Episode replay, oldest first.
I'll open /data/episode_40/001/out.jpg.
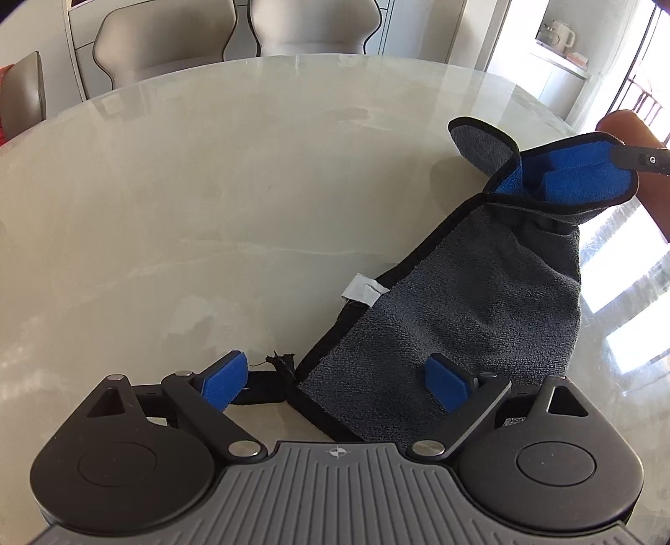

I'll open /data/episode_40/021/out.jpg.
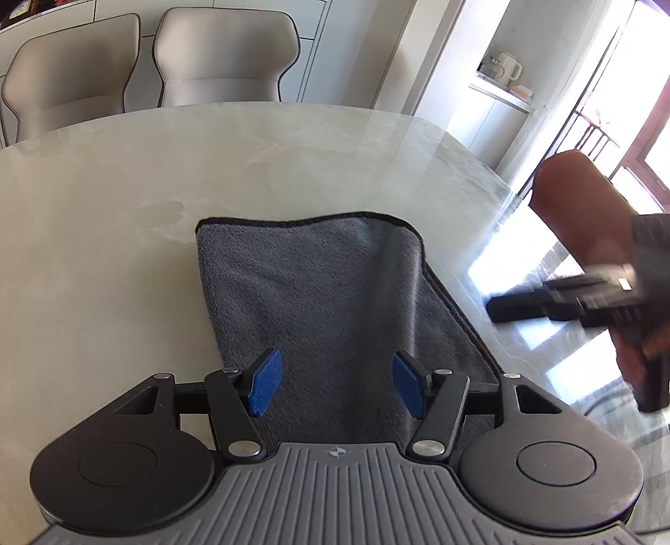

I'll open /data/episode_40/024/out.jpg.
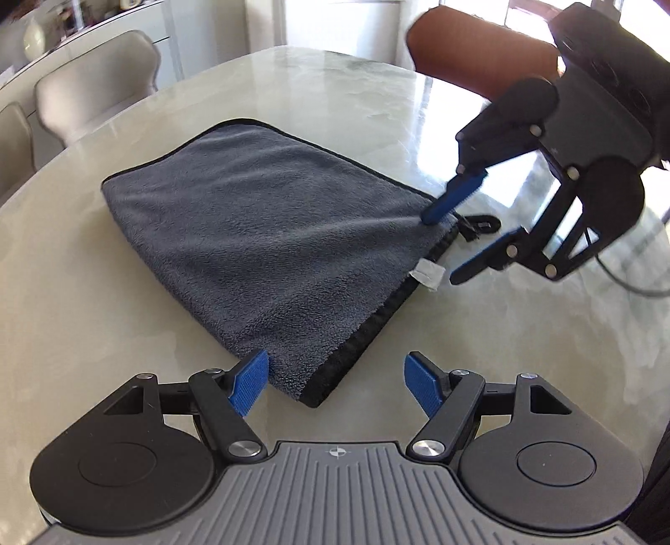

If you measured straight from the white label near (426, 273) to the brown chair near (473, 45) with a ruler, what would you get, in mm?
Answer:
795
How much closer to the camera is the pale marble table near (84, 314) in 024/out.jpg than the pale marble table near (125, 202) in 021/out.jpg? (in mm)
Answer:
42
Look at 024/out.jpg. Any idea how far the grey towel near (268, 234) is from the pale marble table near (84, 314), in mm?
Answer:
152
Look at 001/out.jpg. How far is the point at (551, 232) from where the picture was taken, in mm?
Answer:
212
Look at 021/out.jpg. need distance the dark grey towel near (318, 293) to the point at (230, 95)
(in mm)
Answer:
892
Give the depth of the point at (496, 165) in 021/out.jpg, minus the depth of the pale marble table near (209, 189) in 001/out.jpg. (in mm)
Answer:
1671
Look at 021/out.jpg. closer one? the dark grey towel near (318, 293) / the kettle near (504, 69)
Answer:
dark grey towel
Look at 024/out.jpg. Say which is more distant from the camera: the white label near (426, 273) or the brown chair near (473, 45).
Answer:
brown chair
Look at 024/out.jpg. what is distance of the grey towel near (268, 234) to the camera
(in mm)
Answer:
200
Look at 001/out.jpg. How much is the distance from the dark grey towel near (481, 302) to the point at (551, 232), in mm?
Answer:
99
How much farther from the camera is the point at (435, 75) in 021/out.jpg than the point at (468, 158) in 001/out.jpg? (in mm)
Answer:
694
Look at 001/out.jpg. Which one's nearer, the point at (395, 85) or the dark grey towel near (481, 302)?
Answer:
dark grey towel near (481, 302)
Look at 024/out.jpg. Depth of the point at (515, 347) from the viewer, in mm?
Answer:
168
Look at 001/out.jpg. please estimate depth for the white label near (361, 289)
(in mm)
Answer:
197
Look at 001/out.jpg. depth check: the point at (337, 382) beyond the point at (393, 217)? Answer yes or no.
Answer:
no
